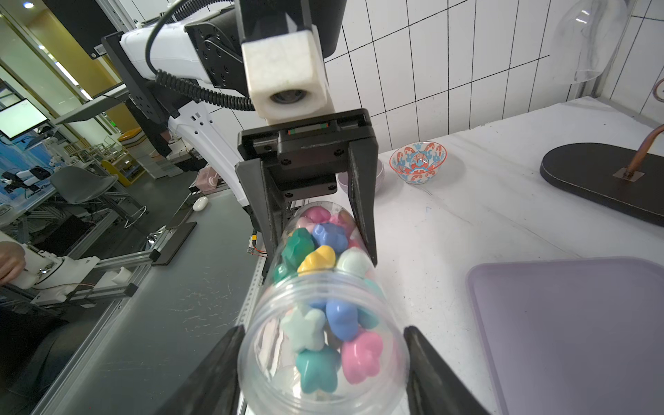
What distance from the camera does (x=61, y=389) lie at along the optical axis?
0.51 metres

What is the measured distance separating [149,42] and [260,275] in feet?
1.39

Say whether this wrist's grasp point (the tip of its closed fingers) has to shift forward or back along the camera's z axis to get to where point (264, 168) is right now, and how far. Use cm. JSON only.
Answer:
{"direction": "forward", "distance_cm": 7.6}

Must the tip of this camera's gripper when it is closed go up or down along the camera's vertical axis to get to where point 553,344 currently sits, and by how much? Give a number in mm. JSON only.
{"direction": "down", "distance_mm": 104}

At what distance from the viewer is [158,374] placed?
0.45 metres

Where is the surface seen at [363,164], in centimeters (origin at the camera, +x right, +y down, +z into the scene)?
(2.9, -2.8, 16.4)

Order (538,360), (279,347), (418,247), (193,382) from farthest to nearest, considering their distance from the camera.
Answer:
(418,247), (538,360), (279,347), (193,382)

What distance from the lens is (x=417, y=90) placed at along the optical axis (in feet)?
2.04

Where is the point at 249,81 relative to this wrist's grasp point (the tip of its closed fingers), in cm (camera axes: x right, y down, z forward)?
(-3.1, -10.0, 0.2)

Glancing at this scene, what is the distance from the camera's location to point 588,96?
0.56 meters

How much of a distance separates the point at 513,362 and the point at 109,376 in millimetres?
725

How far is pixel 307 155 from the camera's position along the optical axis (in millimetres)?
172

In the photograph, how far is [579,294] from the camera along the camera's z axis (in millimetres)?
302

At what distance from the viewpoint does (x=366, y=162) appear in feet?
0.54

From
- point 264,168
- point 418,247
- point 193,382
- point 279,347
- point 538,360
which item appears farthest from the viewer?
point 418,247

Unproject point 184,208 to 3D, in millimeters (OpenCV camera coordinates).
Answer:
(-534, 2, 898)

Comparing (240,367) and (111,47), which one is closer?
(240,367)

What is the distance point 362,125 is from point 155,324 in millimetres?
637

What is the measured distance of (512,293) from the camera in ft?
1.08

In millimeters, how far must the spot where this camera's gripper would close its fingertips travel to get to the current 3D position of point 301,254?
41

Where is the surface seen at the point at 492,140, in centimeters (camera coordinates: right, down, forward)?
(41.6, -15.3, 56.5)

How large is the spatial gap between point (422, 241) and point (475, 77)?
0.45 m

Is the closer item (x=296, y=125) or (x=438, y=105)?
(x=296, y=125)

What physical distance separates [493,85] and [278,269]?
0.74 m

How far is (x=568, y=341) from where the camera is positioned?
276mm

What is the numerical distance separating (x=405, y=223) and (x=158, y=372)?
0.56 meters
